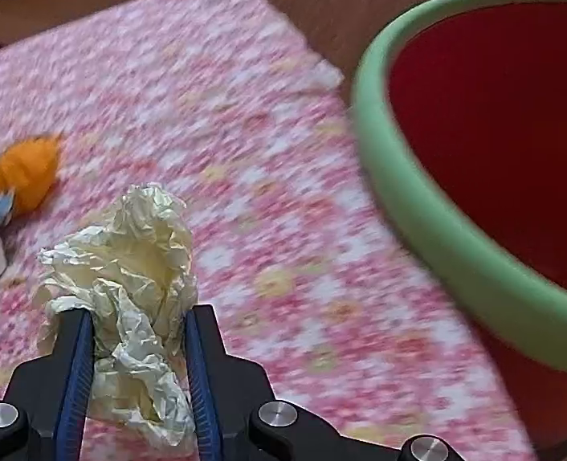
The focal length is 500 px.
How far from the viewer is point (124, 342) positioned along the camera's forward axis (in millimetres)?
112

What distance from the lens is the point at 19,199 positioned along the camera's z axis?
217 mm

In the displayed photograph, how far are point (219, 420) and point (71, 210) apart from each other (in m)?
0.178

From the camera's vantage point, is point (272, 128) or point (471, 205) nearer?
point (272, 128)

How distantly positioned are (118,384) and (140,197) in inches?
1.91

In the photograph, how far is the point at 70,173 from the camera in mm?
244

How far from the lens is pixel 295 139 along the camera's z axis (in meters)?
0.229

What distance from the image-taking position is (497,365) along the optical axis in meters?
0.160

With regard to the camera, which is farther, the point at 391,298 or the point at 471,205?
the point at 471,205

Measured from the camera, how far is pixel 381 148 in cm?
19.3

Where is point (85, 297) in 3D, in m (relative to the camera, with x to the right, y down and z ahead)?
(-0.048, 0.017, 0.114)

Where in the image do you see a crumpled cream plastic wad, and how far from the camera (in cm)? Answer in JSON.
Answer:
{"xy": [135, 278], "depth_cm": 12.1}

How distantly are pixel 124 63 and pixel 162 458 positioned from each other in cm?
26.4

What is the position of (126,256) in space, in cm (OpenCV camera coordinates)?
(-4.1, 0.7, 12.5)

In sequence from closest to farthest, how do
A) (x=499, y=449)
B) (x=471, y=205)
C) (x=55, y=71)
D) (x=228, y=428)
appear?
(x=228, y=428)
(x=499, y=449)
(x=55, y=71)
(x=471, y=205)

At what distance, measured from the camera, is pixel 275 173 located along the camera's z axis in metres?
0.217

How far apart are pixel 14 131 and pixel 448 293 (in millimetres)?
274

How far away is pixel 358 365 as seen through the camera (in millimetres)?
160
